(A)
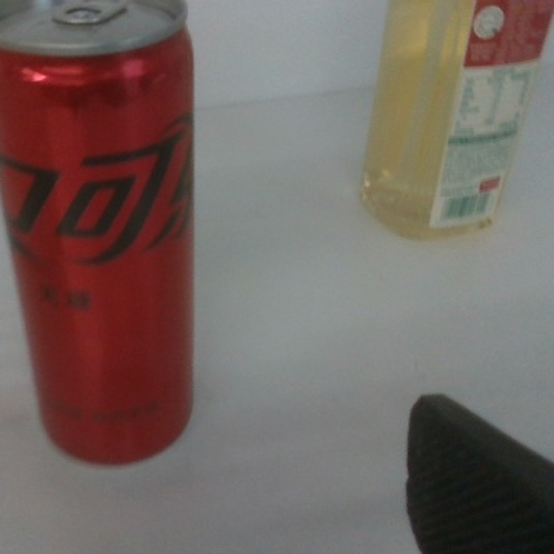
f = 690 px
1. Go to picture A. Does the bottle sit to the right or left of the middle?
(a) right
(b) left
a
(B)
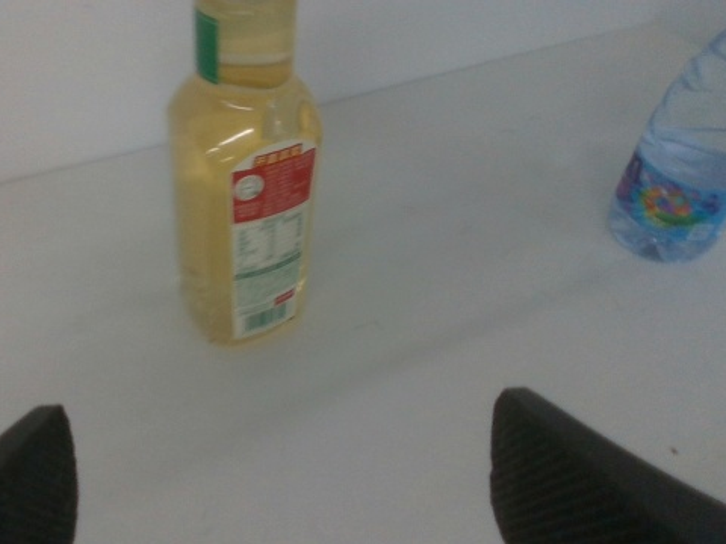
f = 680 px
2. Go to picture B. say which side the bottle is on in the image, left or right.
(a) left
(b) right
a
